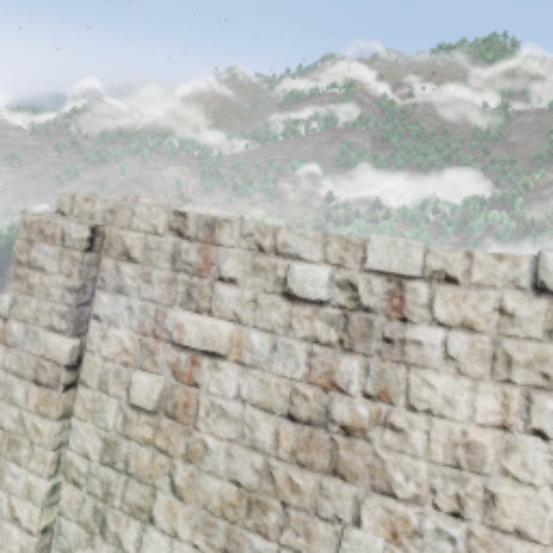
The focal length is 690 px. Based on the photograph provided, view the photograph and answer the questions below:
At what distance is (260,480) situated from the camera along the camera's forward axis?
7.80 metres

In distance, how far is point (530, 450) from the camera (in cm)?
679

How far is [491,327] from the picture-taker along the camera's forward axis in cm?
696

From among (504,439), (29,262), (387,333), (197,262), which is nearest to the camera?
(504,439)

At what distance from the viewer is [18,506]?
882 cm

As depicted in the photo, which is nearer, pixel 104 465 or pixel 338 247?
pixel 338 247

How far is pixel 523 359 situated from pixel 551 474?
94 cm

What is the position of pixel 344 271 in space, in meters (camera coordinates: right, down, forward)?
(0.63, -0.09, 7.56)

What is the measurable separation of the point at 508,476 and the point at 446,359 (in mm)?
1069

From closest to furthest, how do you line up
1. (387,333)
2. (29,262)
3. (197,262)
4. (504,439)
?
1. (504,439)
2. (387,333)
3. (197,262)
4. (29,262)

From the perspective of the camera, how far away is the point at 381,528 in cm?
728

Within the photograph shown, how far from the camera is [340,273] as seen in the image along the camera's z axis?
24.9 ft

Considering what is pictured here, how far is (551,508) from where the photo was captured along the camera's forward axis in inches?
264

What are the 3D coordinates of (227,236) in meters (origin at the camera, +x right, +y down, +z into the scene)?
(-0.62, -0.48, 8.10)

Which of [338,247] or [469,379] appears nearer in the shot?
[469,379]

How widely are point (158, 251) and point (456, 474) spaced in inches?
154

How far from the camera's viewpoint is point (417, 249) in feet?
23.6

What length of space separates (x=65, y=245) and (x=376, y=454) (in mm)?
4351

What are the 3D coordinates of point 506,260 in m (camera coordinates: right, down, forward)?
(2.01, -0.20, 6.94)

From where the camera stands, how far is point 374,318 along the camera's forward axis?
7408 mm

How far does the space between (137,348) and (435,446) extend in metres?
3.50

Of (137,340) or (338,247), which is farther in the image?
(137,340)

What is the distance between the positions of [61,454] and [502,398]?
17.2 ft
